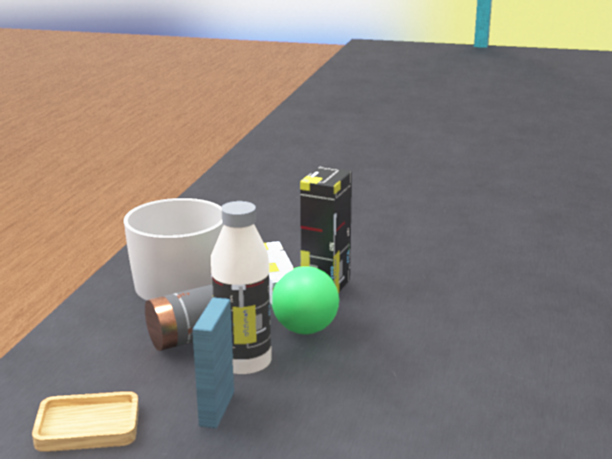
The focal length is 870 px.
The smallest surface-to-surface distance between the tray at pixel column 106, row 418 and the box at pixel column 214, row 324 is 5.1 cm.
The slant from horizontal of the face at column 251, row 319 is 90 deg.
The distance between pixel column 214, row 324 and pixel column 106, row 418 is 13.0 cm.
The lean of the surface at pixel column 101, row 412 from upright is 90 deg.
